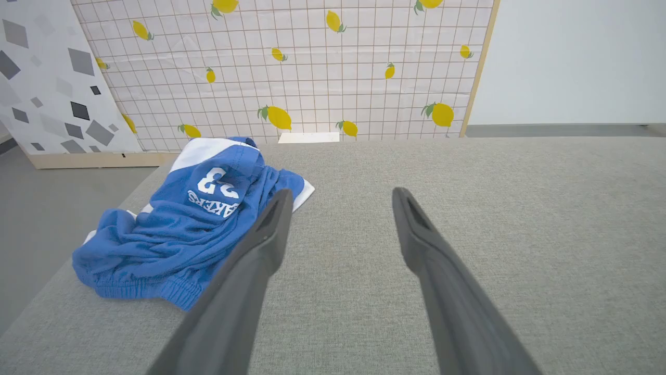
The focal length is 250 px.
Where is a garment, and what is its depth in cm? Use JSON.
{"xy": [153, 254], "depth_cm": 19.8}
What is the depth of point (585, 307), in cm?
18.5
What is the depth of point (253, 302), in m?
0.07
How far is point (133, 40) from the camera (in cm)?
75.8
